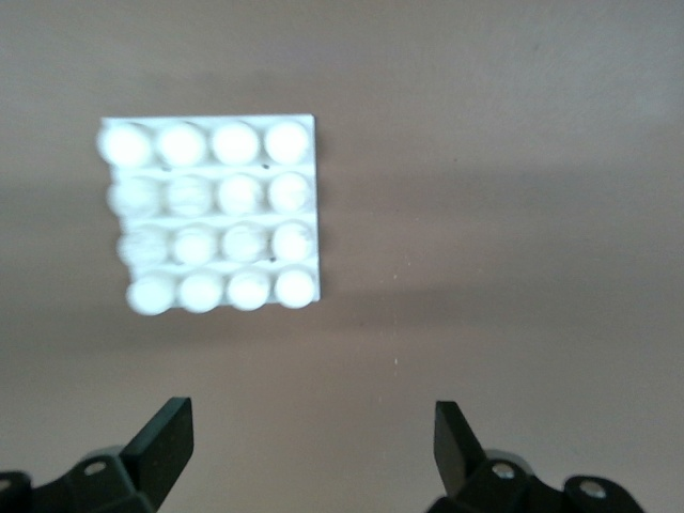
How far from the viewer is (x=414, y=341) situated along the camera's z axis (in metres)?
0.320

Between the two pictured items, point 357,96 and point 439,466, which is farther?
point 357,96

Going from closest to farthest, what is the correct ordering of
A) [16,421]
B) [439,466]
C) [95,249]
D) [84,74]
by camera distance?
[439,466]
[84,74]
[95,249]
[16,421]

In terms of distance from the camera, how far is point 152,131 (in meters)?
0.254

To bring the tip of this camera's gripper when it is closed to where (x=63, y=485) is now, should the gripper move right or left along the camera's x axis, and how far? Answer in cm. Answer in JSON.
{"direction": "left", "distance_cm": 5.8}

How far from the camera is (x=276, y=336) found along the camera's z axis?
310 mm

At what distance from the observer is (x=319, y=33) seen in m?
0.250

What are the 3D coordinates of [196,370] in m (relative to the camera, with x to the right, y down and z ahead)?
(-0.113, 0.085, 0.313)

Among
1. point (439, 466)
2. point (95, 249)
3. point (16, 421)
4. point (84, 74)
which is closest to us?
point (439, 466)

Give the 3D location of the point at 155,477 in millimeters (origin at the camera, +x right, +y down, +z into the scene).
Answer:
(-56, 65, 121)

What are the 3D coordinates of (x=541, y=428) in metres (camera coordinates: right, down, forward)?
(0.170, 0.147, 0.356)

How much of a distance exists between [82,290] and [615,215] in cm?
38.6

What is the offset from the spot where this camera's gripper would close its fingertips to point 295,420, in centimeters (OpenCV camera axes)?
(-2.9, 7.2, 17.0)

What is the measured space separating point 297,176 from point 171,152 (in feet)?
0.250

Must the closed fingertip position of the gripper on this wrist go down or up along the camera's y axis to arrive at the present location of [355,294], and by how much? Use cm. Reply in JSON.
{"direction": "up", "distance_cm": 3.3}

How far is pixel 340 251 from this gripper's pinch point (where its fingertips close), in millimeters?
145

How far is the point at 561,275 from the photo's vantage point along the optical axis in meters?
0.312

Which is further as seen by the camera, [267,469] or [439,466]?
[267,469]

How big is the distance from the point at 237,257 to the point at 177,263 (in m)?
0.044

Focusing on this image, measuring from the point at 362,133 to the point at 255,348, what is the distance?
175mm

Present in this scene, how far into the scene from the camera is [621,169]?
0.952ft

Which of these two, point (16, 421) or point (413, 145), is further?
point (16, 421)

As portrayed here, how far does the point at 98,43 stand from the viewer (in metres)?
0.242

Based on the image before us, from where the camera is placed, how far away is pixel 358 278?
30.1cm

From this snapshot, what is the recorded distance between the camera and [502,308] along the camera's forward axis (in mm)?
317

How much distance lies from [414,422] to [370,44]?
28.7cm

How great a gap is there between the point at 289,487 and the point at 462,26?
1.234 ft
